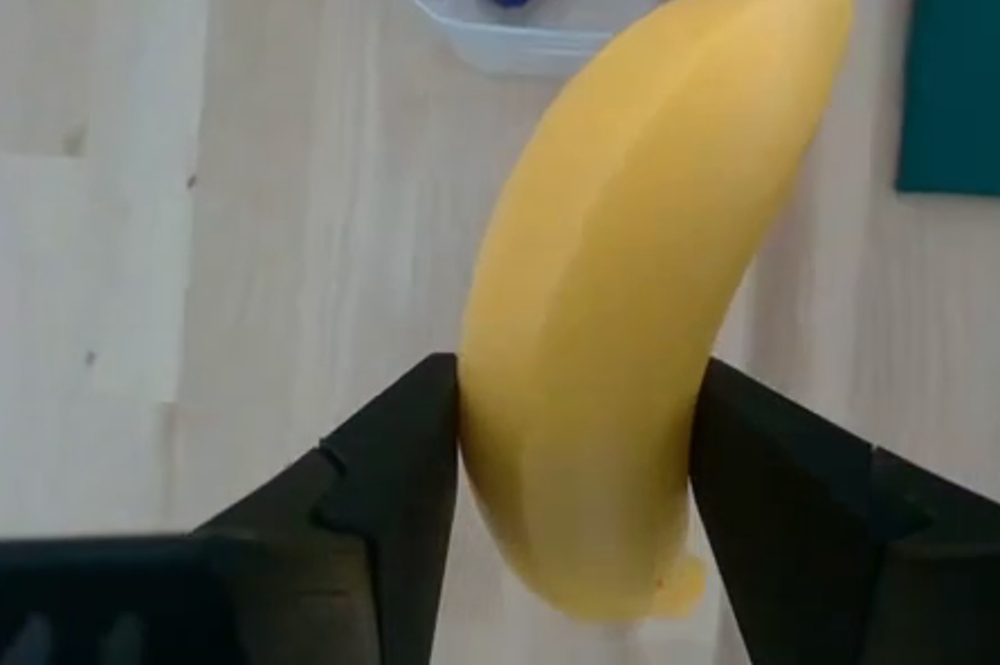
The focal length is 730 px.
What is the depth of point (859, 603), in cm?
6.3
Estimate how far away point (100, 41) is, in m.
0.299
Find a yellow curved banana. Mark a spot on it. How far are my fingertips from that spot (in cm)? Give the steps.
Where the fingertips would meet: at (581, 394), depth: about 11.0 cm
Yellow curved banana: at (646, 192), depth: about 8.5 cm
Ahead = object depth - fingertip depth = 8.5 - 11.0 = -2.5 cm
Right of the fingertips: about 0.5 cm
Down from the fingertips: about -2.8 cm
Distance = sqrt(ahead^2 + right^2 + down^2) = sqrt((-2.5)^2 + 0.5^2 + (-2.8)^2) = 3.8 cm
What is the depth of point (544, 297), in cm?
8.6
